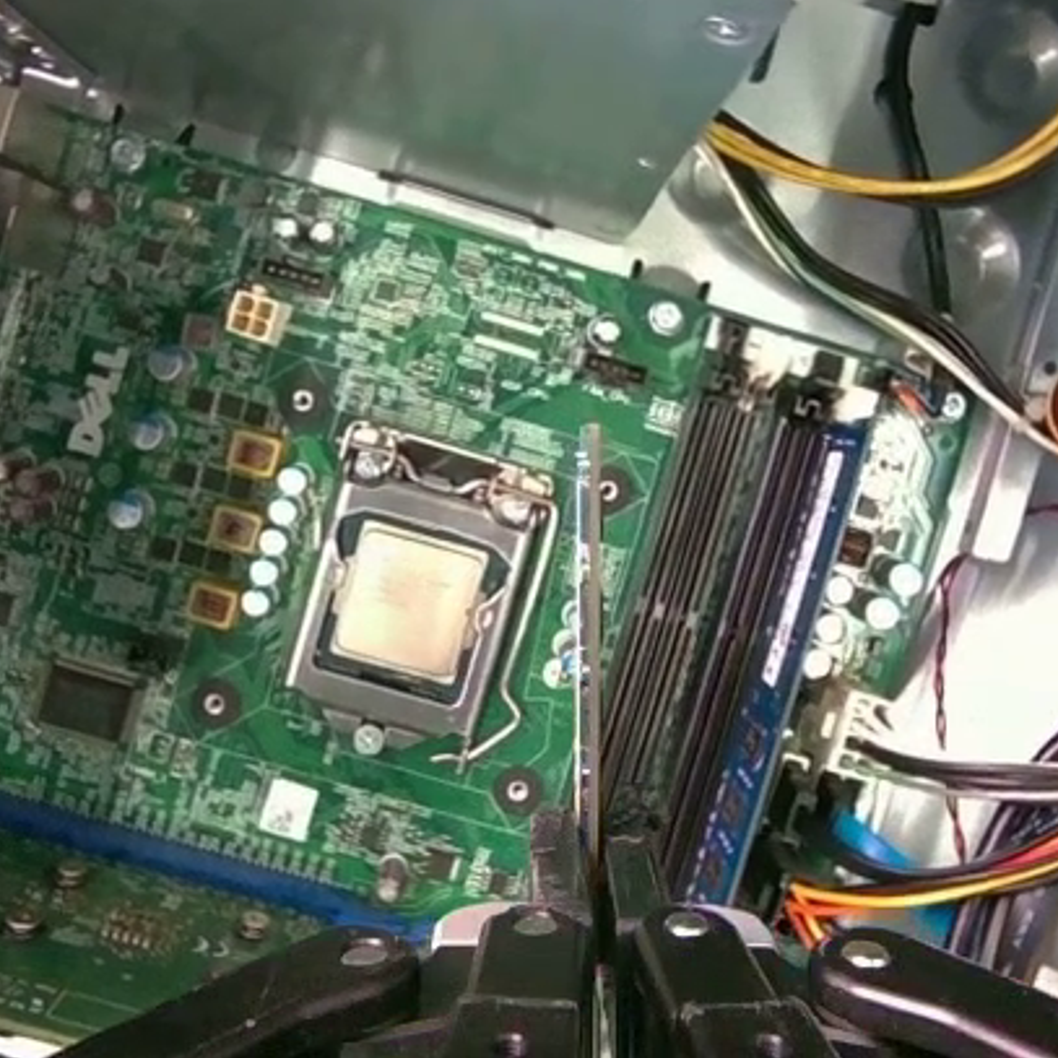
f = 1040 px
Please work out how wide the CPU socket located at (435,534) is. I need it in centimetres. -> Looks like 4.9 centimetres.
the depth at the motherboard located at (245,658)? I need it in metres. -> The motherboard located at (245,658) sits about 0.245 metres away.
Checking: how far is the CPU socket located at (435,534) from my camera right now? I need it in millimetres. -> 241 millimetres from the camera.
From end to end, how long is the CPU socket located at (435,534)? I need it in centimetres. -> Roughly 7.1 centimetres.
